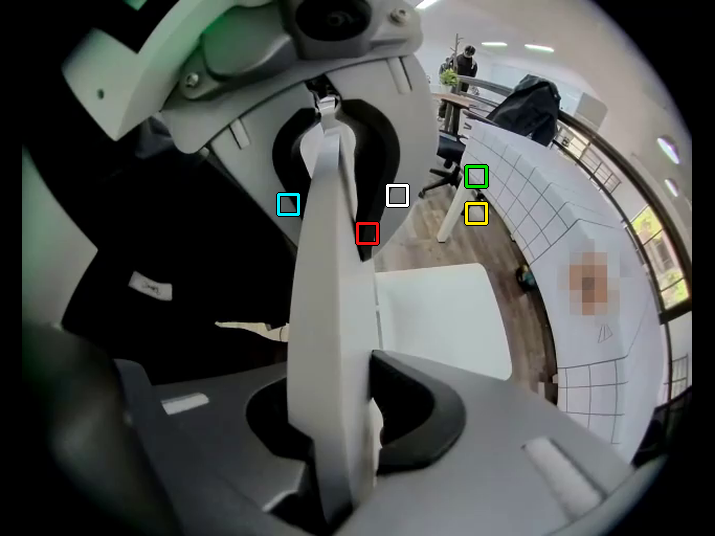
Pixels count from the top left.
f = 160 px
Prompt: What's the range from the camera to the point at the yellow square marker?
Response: 111.0cm

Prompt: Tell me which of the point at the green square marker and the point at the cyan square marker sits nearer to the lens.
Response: the point at the cyan square marker

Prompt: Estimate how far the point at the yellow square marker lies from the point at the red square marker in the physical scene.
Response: 151.3cm

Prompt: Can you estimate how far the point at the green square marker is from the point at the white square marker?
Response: 71.7cm

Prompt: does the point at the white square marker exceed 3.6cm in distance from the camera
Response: yes

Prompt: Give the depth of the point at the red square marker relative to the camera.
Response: 8.9cm

